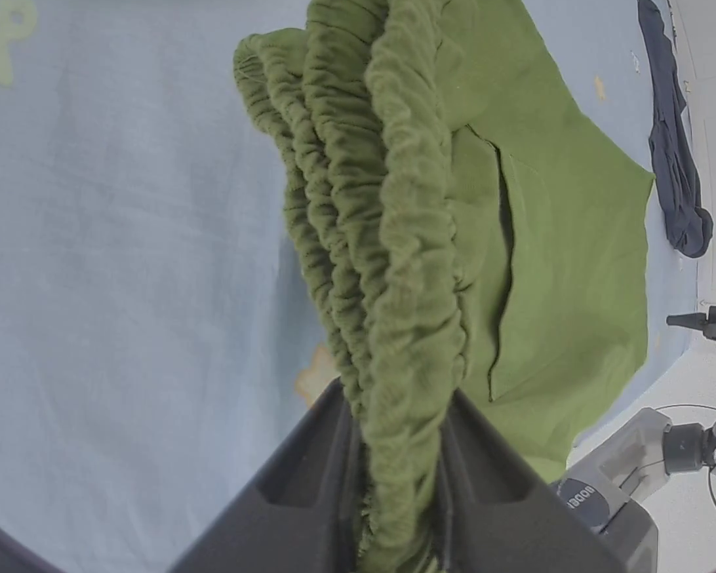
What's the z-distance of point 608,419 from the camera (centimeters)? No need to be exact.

38 cm

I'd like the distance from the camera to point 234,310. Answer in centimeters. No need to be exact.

14 cm

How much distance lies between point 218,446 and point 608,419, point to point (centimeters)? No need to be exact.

46 cm

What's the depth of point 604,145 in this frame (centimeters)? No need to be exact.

26 cm

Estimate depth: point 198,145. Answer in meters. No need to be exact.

0.12 m

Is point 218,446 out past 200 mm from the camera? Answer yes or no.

no

